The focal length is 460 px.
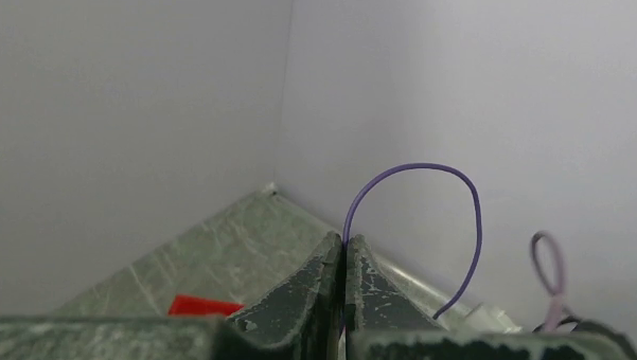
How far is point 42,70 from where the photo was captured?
1.924ft

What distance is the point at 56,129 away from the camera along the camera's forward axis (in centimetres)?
63.4

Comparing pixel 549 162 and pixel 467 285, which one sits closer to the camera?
pixel 549 162

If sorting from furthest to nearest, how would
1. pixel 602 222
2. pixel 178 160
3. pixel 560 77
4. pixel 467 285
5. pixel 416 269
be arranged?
1. pixel 416 269
2. pixel 467 285
3. pixel 178 160
4. pixel 602 222
5. pixel 560 77

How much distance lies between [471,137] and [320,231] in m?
0.39

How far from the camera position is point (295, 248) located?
0.94 m

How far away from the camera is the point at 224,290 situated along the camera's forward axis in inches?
32.67

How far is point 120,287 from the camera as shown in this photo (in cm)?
80.9

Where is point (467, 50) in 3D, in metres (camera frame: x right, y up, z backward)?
(0.237, 0.206, -0.706)

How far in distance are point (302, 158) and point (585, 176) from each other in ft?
1.88

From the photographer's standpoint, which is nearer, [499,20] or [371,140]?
[499,20]

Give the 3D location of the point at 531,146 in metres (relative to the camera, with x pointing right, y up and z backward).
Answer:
(0.342, 0.054, -0.703)

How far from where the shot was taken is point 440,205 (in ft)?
2.81

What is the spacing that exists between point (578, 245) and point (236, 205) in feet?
2.23

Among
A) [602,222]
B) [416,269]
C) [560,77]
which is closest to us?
[560,77]

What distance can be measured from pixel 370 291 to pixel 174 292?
0.79 m

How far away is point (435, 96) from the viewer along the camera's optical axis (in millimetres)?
773

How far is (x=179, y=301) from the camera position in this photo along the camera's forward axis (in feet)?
2.31

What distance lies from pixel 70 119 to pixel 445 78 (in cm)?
55.7

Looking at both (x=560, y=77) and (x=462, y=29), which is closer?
(x=560, y=77)

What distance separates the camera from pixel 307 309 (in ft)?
0.28

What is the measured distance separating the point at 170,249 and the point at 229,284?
0.14 meters

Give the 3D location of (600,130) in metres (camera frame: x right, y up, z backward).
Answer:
(0.414, 0.073, -0.631)
